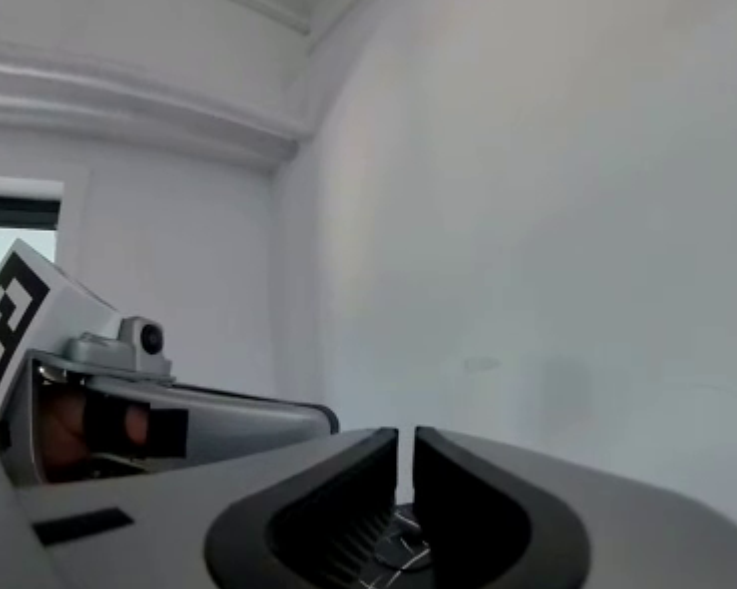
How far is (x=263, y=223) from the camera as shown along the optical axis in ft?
5.35

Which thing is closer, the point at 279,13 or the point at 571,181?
the point at 571,181

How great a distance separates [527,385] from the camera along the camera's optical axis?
0.60m

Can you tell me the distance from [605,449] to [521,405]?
0.674 feet

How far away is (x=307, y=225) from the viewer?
4.350ft

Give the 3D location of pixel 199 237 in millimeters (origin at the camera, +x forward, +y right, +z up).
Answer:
(1412, -840, 274)

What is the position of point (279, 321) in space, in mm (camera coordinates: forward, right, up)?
(1559, -461, -140)

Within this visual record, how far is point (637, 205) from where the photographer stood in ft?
1.39

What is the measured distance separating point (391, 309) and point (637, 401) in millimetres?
685

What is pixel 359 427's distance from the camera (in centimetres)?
107.9

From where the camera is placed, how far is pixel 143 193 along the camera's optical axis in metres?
1.24

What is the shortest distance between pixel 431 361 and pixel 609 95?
2.548ft

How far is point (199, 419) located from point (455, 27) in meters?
1.09

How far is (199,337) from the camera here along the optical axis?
1.40 meters

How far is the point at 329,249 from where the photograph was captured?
1.19 m

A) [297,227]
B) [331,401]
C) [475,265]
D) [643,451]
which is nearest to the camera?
[643,451]

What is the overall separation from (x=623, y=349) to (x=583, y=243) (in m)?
0.22

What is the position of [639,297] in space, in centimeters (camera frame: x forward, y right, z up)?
(42.9, 49.5, -1.0)

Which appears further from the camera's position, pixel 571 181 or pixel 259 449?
pixel 571 181

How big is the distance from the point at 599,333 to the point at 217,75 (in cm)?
204.7

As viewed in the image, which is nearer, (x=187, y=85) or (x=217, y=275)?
(x=187, y=85)

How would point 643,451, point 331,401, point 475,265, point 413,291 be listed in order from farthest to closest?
point 331,401, point 413,291, point 475,265, point 643,451

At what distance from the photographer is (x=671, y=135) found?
0.35 m
